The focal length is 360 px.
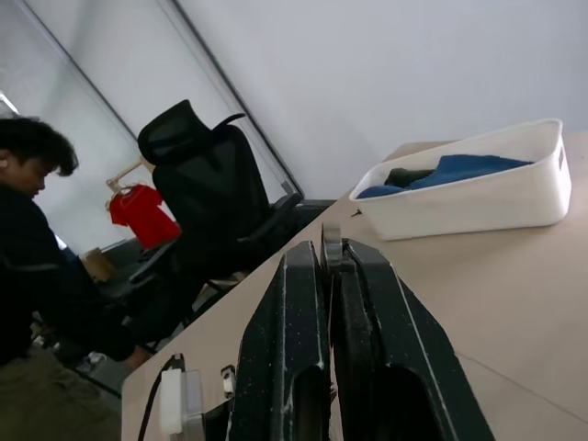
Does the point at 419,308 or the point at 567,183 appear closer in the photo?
the point at 419,308

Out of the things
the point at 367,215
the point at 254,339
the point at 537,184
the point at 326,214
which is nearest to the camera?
the point at 254,339

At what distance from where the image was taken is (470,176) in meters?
0.415

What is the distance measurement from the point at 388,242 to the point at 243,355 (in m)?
0.515

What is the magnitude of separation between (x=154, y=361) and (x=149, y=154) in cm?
70.3

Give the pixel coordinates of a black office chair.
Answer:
(215, 202)

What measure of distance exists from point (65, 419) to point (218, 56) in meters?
1.273

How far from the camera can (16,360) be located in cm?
88.3

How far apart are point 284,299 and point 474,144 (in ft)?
1.549

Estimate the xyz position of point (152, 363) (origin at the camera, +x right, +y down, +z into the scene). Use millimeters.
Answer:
(-263, 278, 690)

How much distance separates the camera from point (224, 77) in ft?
4.726

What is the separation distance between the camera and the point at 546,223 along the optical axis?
38.5 cm

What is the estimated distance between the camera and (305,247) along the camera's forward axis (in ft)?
0.299

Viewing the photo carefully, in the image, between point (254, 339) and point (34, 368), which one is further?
point (34, 368)

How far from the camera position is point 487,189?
39.1cm

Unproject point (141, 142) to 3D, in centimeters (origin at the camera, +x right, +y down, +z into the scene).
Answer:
(-47.0, -24.1, 114.6)

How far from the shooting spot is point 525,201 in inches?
14.89

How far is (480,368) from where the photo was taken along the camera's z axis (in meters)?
0.309
